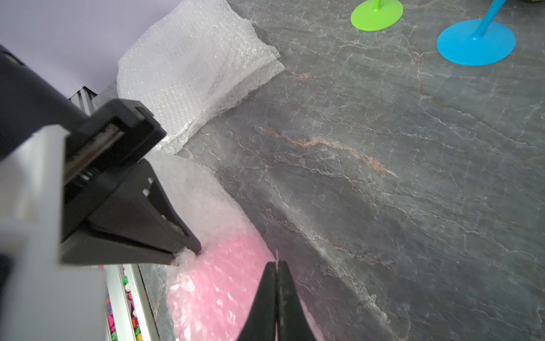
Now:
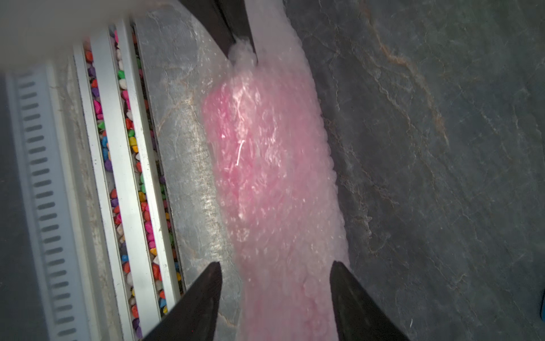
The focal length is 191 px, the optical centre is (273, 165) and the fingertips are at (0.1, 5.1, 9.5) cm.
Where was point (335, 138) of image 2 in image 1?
[296, 232]
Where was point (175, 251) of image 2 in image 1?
out of view
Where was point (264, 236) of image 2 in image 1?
out of view
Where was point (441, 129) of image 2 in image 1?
[380, 167]
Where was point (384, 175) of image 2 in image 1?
[358, 240]
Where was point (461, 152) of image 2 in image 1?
[413, 174]
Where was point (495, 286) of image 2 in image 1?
out of view
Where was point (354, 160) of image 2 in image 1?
[324, 242]
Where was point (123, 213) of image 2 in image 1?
out of view
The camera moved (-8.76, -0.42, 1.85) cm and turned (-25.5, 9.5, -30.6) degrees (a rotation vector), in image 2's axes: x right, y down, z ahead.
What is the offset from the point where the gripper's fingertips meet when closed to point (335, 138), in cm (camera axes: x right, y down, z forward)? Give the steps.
Match in image 1: (296, 232)
Lens distortion: small
Without the rotation = (296, 232) rotated by (25.5, -9.5, 30.6) degrees = (251, 142)
Disparity in x = 251 - 335 = -84 px
Pixels from centre = 251 - 273 = -22 px
Depth = (focal length · move right - pixels from centre · move ahead) / disparity = (191 · (-8.76) - (-22) · 1.85) / (-84) = (-1673.16 - (-40.7)) / (-84) = -1632.46 / (-84) = 19.4 cm
Right of the camera = (x - centre x) · depth / focal length = (335 - 273) · 19.4 / 191 = 6.3 cm
Down from the camera = (y - centre y) · depth / focal length = (138 - 165) · 19.4 / 191 = -2.7 cm
From the fingertips = (right, down, depth) - fingertips = (6.3, -2.7, 19.4) - (0.1, 5.1, 9.5) = (6.2, -7.8, 9.9) cm
Between the fingers? no
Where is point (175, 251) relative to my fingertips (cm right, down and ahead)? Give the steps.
Match in image 1: out of view, so can't triangulate
Depth by eye ≈ 19.5 cm
Right of the camera ≈ -10.1 cm
Down from the camera ≈ 8.1 cm
From the fingertips = (right, down, depth) - fingertips = (-10.1, 8.1, 19.5) - (0.1, 5.1, 9.5) = (-10.2, 3.0, 10.0) cm
Between the fingers? no
